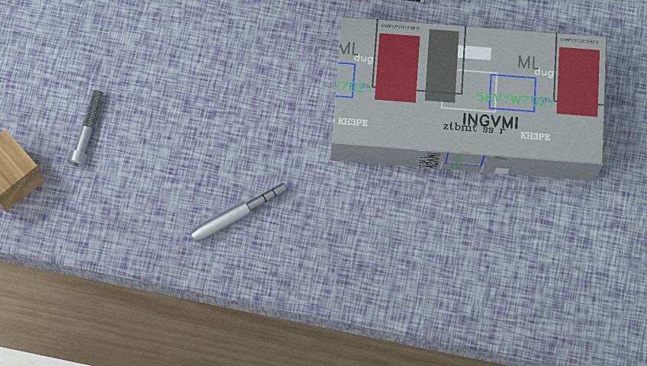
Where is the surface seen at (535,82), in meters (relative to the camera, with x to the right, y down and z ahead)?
(0.142, -0.067, 1.147)

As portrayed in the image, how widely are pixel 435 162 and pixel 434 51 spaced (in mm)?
75

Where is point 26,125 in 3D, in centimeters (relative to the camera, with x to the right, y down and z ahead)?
(-20.3, -3.9, 117.4)

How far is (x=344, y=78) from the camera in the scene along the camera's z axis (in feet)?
3.76

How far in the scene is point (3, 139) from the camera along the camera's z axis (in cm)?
113.5

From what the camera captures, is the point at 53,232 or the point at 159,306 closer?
the point at 53,232

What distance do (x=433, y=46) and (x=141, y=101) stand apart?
0.20 meters

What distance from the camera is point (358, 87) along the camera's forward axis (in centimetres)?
114.5

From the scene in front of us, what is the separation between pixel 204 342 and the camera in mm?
1869

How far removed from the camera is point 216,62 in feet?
3.90

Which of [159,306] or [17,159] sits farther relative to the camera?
[159,306]

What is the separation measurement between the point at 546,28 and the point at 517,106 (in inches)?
3.35

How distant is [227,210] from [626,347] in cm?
27.9

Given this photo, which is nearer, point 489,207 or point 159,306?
point 489,207

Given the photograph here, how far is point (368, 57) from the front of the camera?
1152 mm

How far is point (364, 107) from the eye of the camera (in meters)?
1.14

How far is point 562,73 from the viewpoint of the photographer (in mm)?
1150
